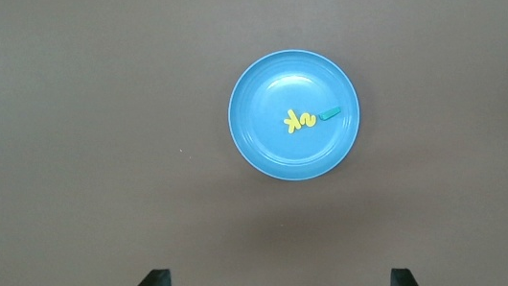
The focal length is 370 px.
Find the true width of the blue plate located at (288, 144).
19.7cm.
Please report the distance between the lens and the blue plate located at (288, 144).
58.2cm.
